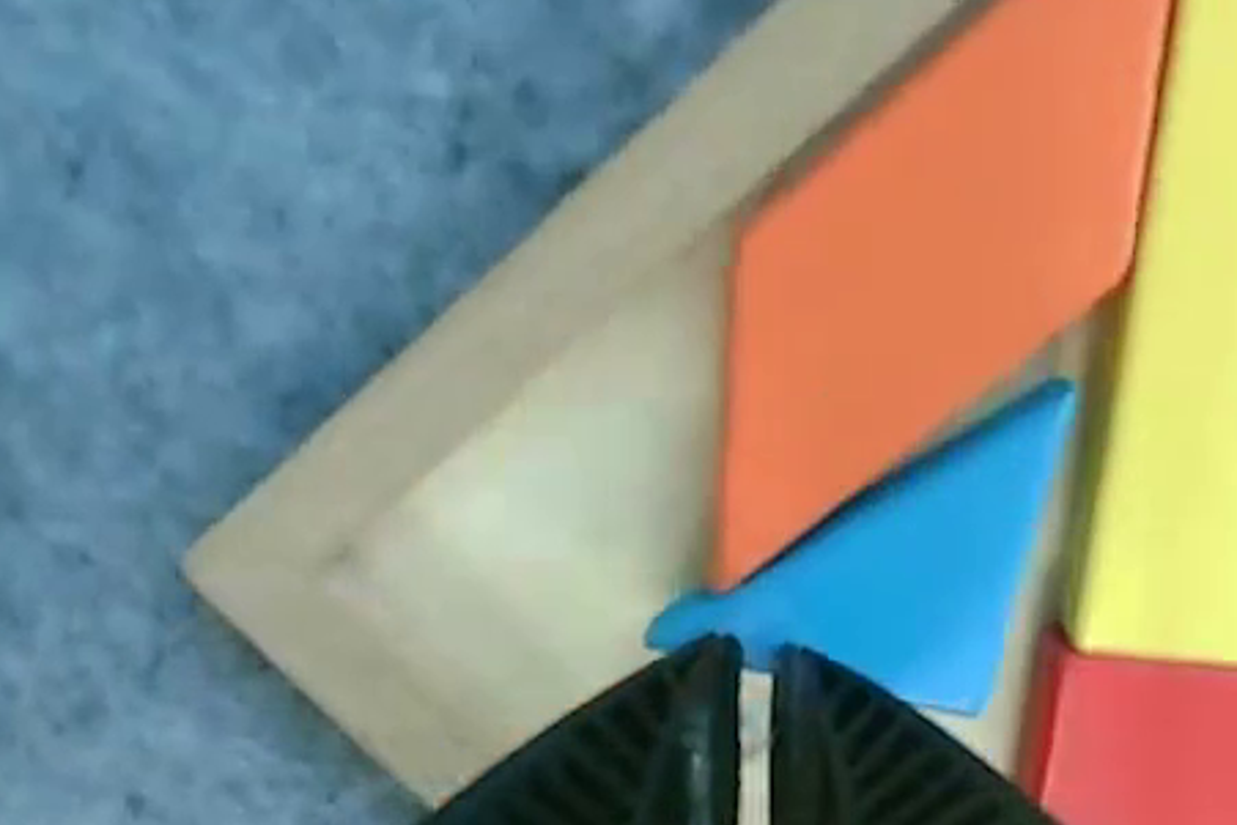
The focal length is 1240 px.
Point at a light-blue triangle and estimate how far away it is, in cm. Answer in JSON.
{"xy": [903, 590], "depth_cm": 13.5}
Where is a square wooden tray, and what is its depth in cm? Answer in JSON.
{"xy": [451, 565], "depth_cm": 13.5}
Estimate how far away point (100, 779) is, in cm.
14.1
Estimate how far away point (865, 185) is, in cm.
12.1
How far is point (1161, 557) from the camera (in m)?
0.13
